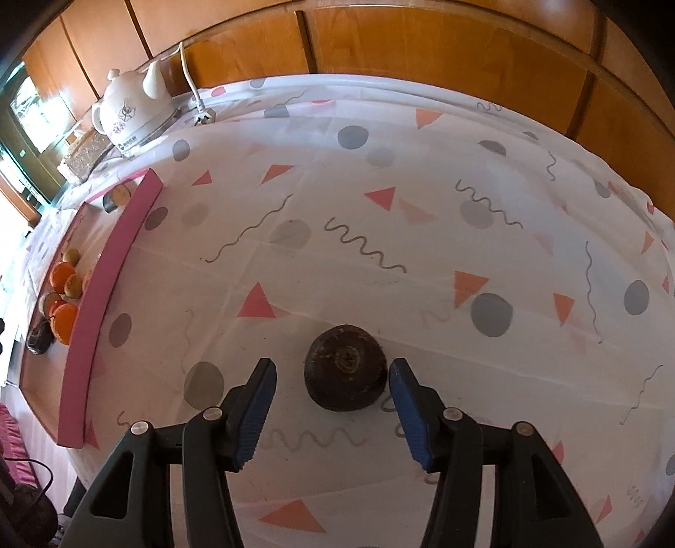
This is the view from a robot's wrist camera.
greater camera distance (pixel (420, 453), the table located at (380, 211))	the table located at (380, 211)
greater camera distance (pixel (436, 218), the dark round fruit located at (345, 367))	pixel (436, 218)
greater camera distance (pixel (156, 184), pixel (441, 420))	pixel (156, 184)
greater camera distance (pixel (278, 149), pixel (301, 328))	pixel (278, 149)
